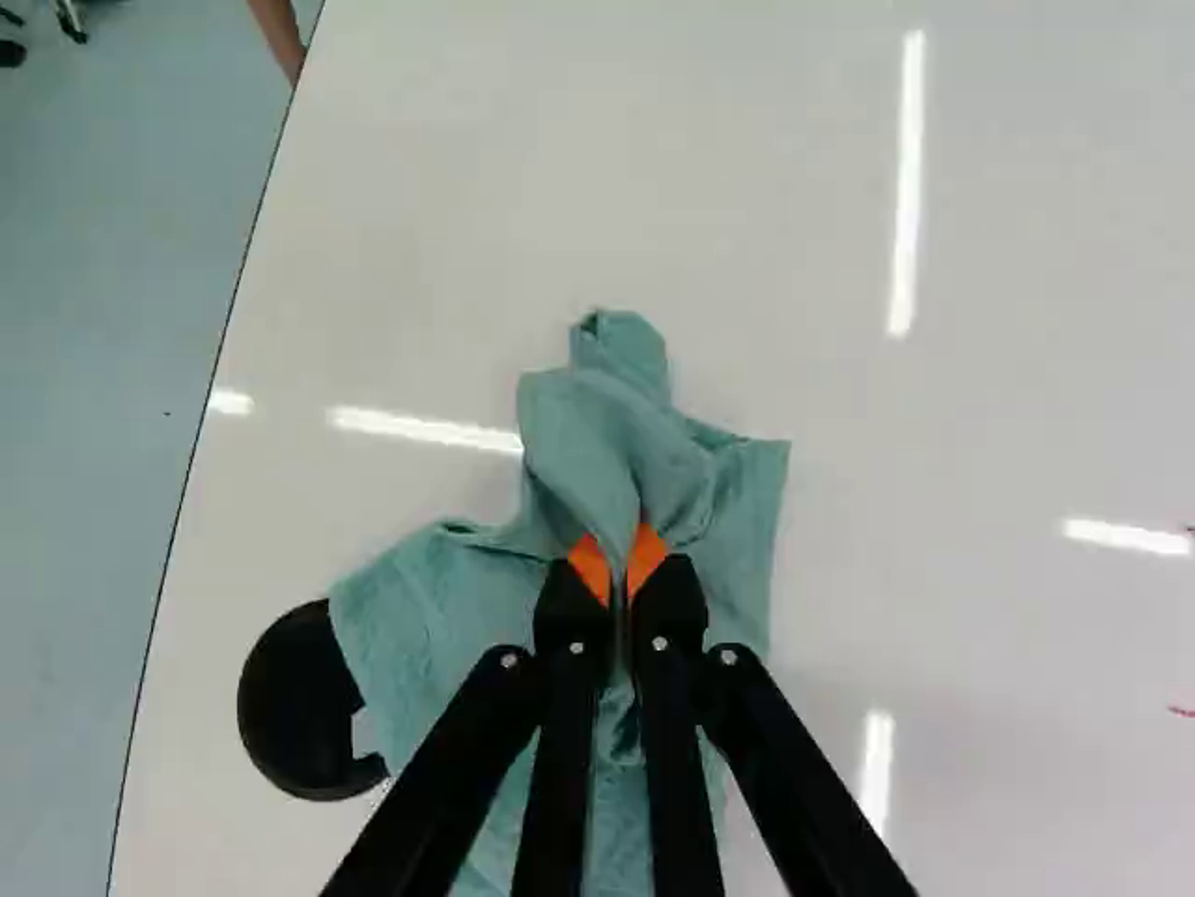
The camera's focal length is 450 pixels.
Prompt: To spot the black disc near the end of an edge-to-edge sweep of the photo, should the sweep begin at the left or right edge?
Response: right

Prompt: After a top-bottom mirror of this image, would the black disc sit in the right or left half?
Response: left

